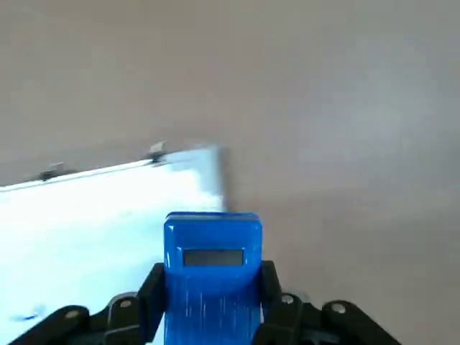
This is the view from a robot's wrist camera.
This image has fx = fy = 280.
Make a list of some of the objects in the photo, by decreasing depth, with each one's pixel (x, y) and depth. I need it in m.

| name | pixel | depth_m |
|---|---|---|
| metal binder clip | [56, 169] | 0.299 |
| metal binder clip | [157, 152] | 0.285 |
| whiteboard | [88, 238] | 0.284 |
| blue marker | [213, 261] | 0.140 |

